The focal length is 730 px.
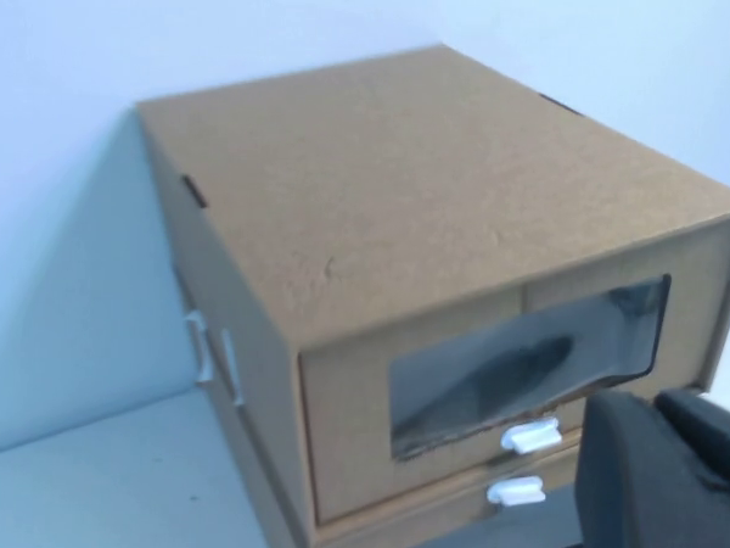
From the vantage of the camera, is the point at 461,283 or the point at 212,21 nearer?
the point at 461,283

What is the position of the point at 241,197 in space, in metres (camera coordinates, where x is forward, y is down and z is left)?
(0.447, -0.046, 0.075)

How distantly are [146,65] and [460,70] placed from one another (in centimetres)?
25.2

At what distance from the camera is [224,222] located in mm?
423

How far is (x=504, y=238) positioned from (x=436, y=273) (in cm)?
5.1

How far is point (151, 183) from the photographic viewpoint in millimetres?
601

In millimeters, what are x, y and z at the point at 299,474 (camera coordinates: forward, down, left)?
(378, 103, 34)

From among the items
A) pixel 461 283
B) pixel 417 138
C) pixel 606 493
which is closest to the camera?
pixel 606 493

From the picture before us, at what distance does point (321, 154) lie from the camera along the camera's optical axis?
496 millimetres

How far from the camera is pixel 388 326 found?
350 mm

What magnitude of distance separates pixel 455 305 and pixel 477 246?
0.046m

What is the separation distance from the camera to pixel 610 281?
1.317ft

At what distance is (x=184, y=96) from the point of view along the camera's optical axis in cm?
59.1

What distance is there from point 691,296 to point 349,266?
20.6cm

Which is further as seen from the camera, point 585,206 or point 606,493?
point 585,206

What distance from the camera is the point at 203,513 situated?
603 mm

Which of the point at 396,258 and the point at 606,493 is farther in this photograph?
the point at 396,258

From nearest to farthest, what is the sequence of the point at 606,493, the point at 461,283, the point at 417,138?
the point at 606,493 < the point at 461,283 < the point at 417,138

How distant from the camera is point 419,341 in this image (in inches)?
14.35

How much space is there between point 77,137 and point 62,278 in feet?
0.407

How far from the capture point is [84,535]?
1.936 feet

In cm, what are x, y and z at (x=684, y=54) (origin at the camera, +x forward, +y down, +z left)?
(77.4, -22.6, -32.8)

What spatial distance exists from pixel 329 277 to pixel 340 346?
4.4cm
